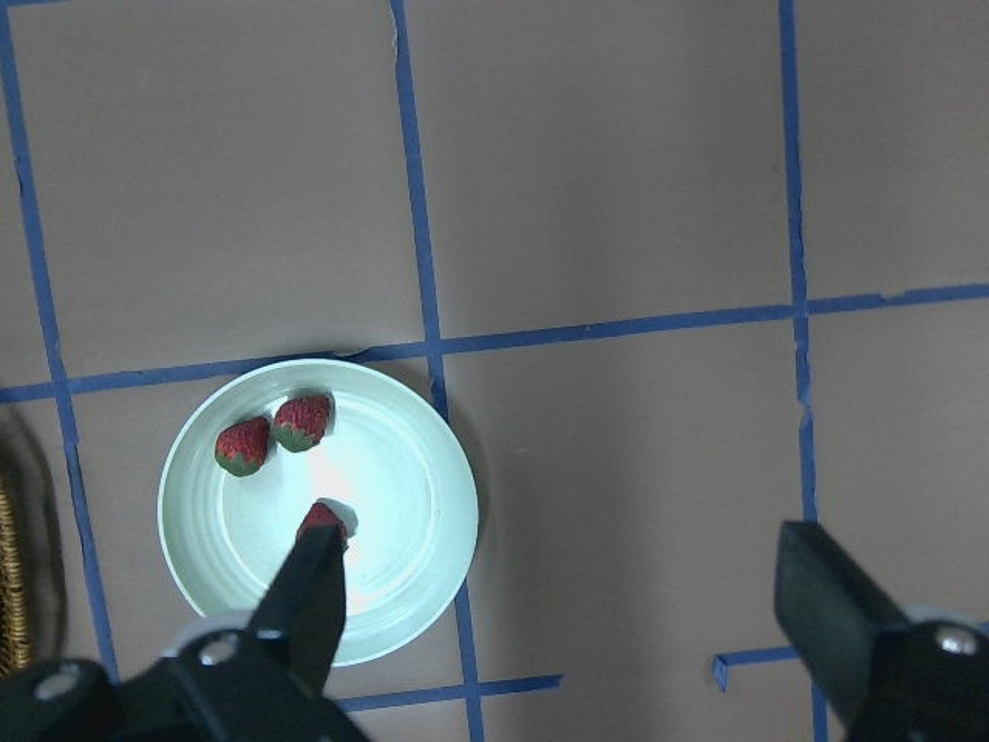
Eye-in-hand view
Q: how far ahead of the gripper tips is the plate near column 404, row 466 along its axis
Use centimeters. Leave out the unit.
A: 30
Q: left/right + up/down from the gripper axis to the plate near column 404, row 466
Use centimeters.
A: 8 left and 9 down
